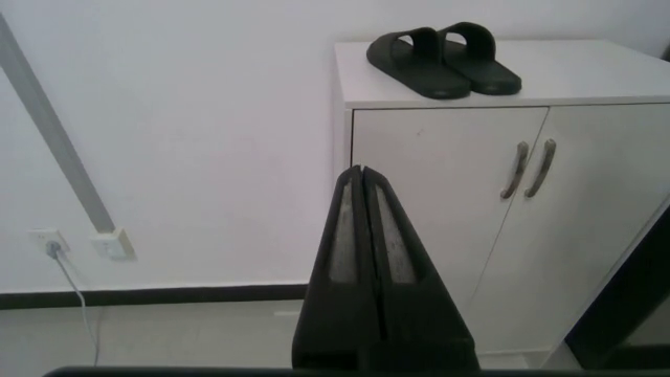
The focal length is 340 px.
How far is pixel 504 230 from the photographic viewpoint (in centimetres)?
48.1

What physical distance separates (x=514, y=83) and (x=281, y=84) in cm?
36.1

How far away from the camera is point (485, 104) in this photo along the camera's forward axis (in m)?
0.361

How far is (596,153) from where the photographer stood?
1.352 feet

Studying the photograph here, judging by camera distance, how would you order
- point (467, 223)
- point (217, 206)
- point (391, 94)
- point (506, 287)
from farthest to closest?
point (217, 206) > point (506, 287) > point (467, 223) > point (391, 94)

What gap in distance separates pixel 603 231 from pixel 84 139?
86.9 cm

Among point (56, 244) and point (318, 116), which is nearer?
point (318, 116)

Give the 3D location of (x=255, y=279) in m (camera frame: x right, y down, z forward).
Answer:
(-0.189, 0.215, 0.853)

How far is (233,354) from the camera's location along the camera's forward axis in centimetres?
79.4

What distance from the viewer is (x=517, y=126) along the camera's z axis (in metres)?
0.381

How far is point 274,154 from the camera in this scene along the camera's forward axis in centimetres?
65.2

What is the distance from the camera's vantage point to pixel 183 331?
0.826m

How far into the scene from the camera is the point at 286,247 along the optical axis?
796 millimetres

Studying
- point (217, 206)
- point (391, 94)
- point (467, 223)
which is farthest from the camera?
point (217, 206)

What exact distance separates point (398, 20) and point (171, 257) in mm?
686

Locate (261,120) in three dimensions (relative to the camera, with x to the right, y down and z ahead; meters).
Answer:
(-0.127, -0.129, 0.614)

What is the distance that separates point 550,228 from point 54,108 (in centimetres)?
81.3

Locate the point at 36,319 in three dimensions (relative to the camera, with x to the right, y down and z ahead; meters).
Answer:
(-0.730, 0.314, 0.839)

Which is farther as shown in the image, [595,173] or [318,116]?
[318,116]

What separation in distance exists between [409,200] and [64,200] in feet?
2.242

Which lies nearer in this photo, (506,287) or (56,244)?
(506,287)

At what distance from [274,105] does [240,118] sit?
0.068 metres

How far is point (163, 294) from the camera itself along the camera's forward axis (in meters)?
0.849
